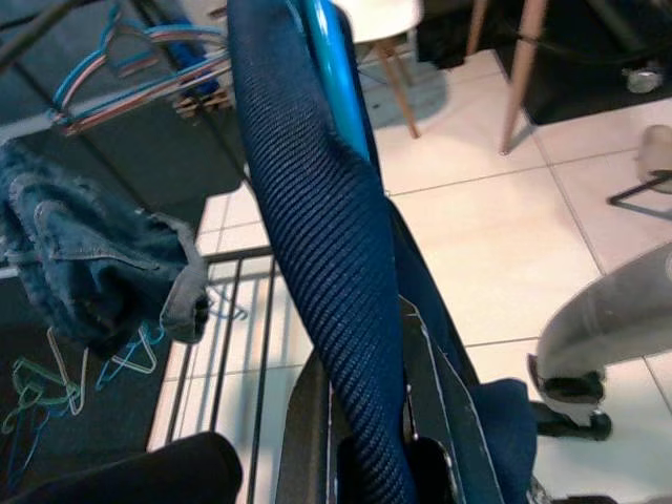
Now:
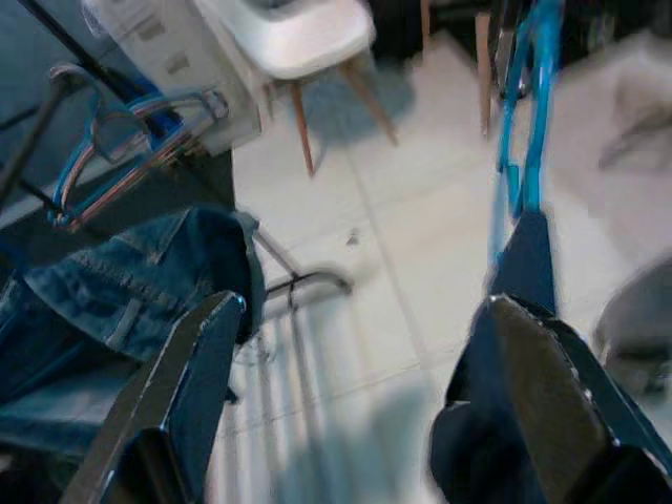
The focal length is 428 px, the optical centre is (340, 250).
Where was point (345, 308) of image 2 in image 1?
hidden
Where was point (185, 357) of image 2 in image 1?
on the gripper
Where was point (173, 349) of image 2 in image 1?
on the gripper
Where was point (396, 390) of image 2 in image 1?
hidden
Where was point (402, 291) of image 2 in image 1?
hidden
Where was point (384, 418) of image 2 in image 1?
hidden
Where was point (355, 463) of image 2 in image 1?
hidden
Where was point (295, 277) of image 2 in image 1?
hidden
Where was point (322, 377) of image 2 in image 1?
[287, 344]
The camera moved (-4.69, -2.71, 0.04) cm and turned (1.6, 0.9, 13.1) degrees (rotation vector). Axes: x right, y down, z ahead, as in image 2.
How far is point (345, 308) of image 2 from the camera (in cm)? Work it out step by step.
Match in image 1: hidden, so can't triangulate
Depth by eye ≈ 118.0 cm
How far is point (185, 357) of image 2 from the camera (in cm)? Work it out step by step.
Match in image 1: it moves with the camera, so can't triangulate
Depth by eye ≈ 7.9 cm
